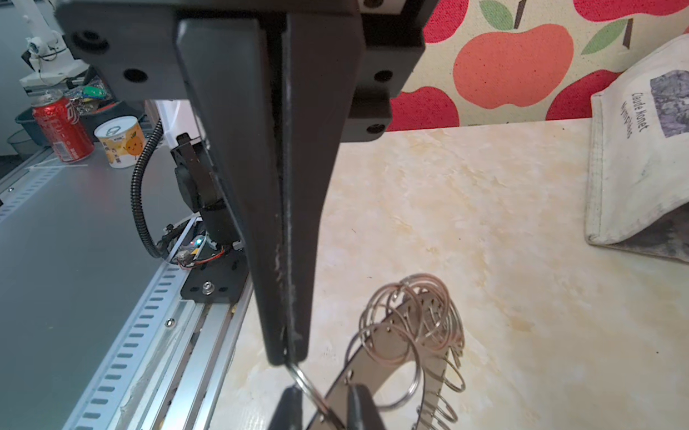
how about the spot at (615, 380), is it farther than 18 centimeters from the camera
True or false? true
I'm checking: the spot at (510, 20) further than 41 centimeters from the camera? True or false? true
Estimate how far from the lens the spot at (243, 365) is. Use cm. 35.5
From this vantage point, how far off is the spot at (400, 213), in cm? 49.5
